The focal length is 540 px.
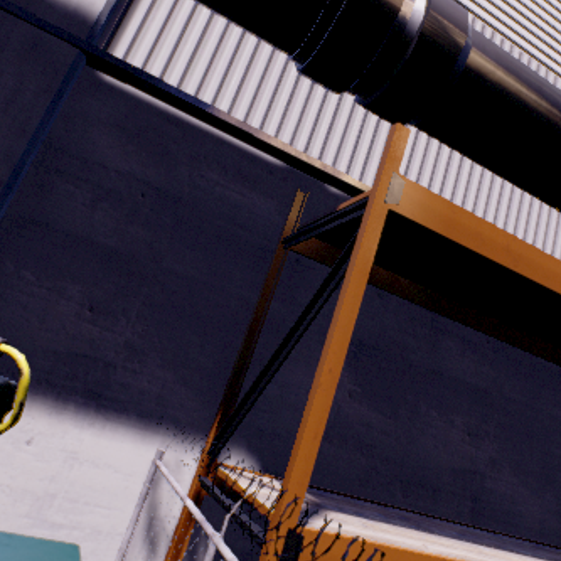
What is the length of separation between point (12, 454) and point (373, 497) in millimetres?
3108

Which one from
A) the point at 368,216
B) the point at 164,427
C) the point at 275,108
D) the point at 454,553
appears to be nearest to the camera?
the point at 368,216

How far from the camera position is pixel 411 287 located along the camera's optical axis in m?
5.54

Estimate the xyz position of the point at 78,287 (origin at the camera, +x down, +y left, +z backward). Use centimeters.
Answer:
(4, 158, -462)

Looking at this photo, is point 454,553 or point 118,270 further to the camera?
point 118,270

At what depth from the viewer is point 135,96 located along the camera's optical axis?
4.91 m

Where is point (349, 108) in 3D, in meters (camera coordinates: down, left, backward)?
(-1.86, -0.76, -5.65)

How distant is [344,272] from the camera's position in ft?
11.9

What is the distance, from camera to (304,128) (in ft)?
17.9

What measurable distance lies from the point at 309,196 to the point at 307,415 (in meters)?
2.77

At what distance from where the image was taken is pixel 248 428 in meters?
4.97

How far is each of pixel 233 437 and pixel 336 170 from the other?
263 centimetres

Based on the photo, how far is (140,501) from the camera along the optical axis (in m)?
4.61

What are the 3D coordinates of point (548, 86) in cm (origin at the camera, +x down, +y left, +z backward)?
(-182, -252, -464)

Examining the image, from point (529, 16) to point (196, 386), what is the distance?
6433mm

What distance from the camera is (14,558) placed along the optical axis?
11.8 feet

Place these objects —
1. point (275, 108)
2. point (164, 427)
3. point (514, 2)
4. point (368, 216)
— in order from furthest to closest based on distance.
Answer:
point (514, 2) > point (275, 108) > point (164, 427) > point (368, 216)

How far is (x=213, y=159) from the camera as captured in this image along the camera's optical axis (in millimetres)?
5094

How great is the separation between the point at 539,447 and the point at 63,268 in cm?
537

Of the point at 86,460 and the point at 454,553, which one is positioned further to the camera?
the point at 86,460

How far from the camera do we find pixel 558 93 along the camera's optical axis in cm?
469

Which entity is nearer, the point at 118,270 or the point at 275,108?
the point at 118,270

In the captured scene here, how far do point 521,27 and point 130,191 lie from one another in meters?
5.57
